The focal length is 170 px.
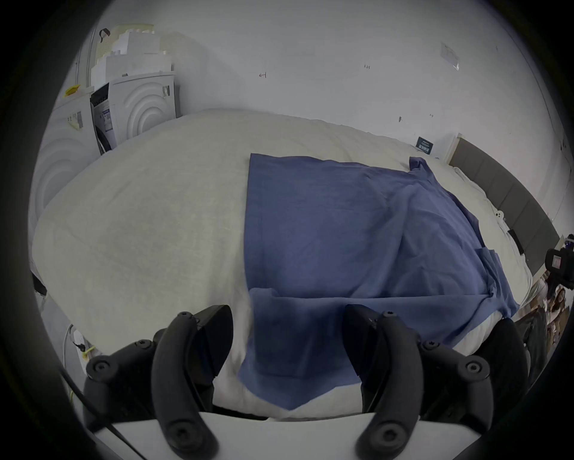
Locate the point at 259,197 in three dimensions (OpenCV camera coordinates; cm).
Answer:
(-3.9, -4.6, 23.0)

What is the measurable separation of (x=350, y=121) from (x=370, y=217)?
107.1 cm

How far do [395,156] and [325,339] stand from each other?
2.290 ft

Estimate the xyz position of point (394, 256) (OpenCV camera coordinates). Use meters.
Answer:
(0.128, 0.031, 0.176)

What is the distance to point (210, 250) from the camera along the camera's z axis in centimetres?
16.4

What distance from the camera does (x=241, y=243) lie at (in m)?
0.177

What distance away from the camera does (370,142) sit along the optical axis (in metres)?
0.627

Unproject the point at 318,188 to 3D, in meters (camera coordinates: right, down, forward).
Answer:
(0.049, -0.066, 0.260)

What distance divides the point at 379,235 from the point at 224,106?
1.248 m

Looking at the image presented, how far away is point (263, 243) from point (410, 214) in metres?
0.248

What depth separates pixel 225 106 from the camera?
3.002 ft

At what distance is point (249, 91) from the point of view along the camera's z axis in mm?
848

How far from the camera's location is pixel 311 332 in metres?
0.117

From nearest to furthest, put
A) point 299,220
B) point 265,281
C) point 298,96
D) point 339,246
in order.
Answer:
point 265,281 < point 339,246 < point 299,220 < point 298,96

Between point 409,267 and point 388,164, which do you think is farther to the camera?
point 388,164

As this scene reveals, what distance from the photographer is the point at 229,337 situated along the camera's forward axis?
0.324ft

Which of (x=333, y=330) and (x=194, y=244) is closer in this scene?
(x=333, y=330)

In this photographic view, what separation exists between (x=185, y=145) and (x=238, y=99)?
84.2 cm

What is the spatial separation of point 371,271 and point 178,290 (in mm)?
193

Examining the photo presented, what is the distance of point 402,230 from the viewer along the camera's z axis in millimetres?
207

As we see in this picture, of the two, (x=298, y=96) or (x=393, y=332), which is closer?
(x=393, y=332)

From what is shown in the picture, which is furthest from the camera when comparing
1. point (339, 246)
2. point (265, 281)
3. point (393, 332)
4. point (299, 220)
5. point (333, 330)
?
point (299, 220)

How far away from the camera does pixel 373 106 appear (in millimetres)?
847
